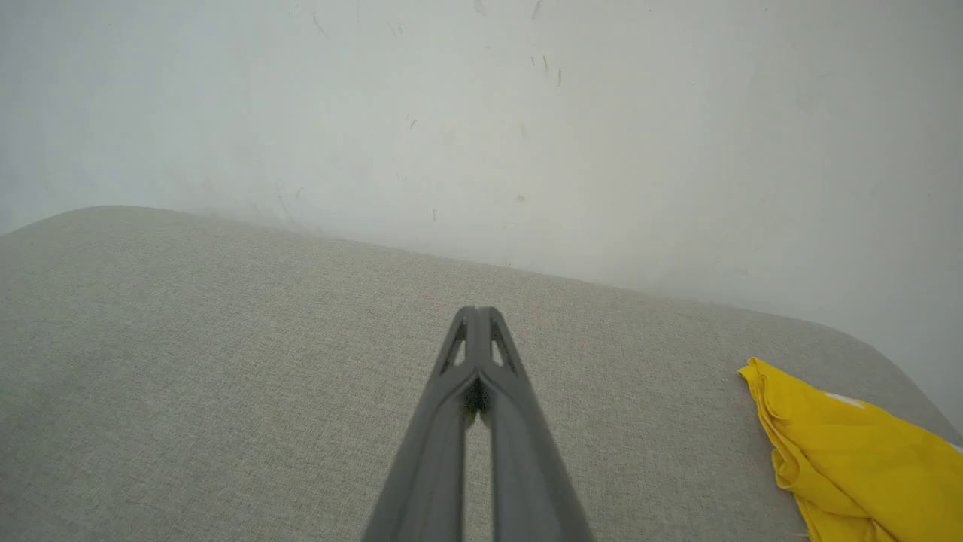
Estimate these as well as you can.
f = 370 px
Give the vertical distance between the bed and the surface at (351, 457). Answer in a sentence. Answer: It's 0.0 inches up.
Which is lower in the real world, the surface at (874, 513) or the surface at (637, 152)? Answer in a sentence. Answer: It's the surface at (874, 513).
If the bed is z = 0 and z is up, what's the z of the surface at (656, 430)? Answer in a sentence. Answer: Its height is 0.0 inches.
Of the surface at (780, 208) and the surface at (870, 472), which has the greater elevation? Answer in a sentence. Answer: It's the surface at (780, 208).
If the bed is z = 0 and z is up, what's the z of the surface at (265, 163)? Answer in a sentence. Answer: Its height is 1.3 inches.
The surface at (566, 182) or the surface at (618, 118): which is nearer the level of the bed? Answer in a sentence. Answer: It's the surface at (566, 182).
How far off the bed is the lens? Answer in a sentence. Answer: The camera is at 8.4 inches.
